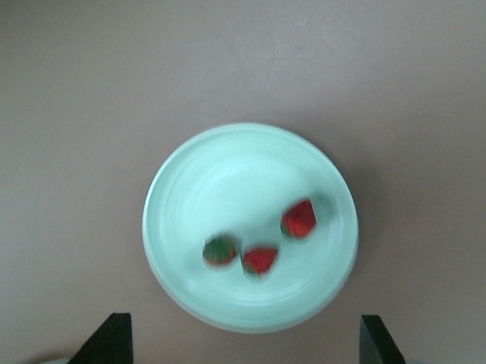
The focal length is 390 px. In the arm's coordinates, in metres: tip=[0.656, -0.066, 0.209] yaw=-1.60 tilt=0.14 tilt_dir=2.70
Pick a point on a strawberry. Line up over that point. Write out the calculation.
Strawberry: pixel (298, 220)
Where the gripper would land: (272, 195)
Offset right in the image ~ 0.024 m
Offset up in the image ~ -0.018 m
Image right, in the arm's axes = (cos(yaw), sin(yaw)) = (cos(-1.60), sin(-1.60)) = (-0.029, -1.000)
Image up, in the arm's axes = (-sin(yaw), cos(yaw)) = (1.000, -0.029)
Move = offset right * image right + offset up * image up = 0.024 * (-0.029, -1.000) + (-0.018) * (1.000, -0.029) = (-0.019, -0.023) m
Target = tip + move = (0.656, -0.066) + (-0.019, -0.023) = (0.637, -0.089) m
Distance to move = sqrt((-0.019)**2 + (-0.023)**2) = 0.030 m
Already lined up (within 0.02 m)? 0.030 >= 0.02, so no
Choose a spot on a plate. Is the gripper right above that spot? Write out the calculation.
Plate: pixel (232, 180)
Where the gripper would land: (272, 195)
Offset right in the image ~ -0.038 m
Offset up in the image ~ 0.015 m
Image right, in the arm's axes = (cos(yaw), sin(yaw)) = (cos(-1.60), sin(-1.60)) = (-0.029, -1.000)
Image up, in the arm's axes = (-sin(yaw), cos(yaw)) = (1.000, -0.029)
Move = offset right * image right + offset up * image up = -0.038 * (-0.029, -1.000) + 0.015 * (1.000, -0.029) = (0.016, 0.038) m
Target = tip + move = (0.656, -0.066) + (0.016, 0.038) = (0.672, -0.028) m
Distance to move = sqrt(0.016**2 + 0.038**2) = 0.041 m
Lined up (within 0.02 m)? 0.041 >= 0.02, so no
